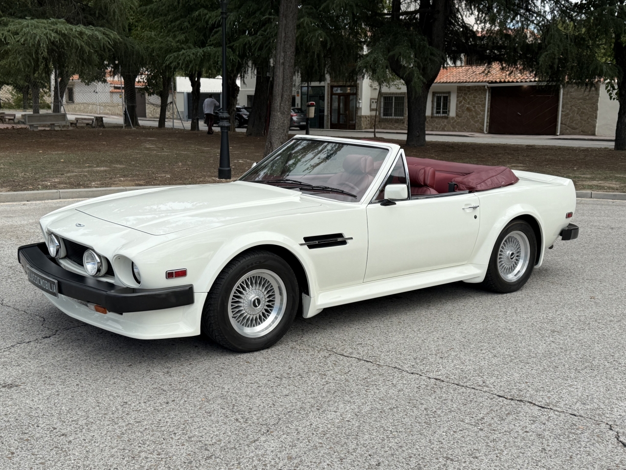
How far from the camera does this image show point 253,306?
174 inches

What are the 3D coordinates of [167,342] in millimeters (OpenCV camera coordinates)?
(-1011, 752, 4652)

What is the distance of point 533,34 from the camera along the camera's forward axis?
2303 cm

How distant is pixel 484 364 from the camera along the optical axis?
14.4 ft

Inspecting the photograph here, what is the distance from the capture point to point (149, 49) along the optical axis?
2736 centimetres

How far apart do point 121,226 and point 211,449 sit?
173 cm

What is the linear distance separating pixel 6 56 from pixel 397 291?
2094cm

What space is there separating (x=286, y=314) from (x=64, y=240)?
1590 mm

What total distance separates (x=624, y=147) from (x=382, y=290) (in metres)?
23.0

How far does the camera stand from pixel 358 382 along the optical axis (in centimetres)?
404

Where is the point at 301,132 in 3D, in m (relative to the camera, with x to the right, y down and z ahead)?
(-0.64, -5.89, 38.56)

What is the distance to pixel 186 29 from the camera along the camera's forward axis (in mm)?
26375

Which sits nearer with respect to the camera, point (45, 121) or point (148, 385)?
point (148, 385)

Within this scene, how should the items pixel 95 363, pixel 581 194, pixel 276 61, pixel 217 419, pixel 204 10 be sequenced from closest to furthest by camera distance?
1. pixel 217 419
2. pixel 95 363
3. pixel 581 194
4. pixel 276 61
5. pixel 204 10

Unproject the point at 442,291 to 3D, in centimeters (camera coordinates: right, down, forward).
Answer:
(120, 52, 618)

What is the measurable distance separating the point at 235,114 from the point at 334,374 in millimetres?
42121

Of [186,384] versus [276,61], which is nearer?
[186,384]

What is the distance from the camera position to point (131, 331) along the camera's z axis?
406 cm

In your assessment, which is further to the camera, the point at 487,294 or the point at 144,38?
the point at 144,38

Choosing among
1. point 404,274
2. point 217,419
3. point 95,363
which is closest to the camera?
point 217,419

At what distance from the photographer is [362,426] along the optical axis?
349cm

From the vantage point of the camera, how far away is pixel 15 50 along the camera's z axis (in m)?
20.4

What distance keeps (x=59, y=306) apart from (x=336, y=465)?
2425 mm
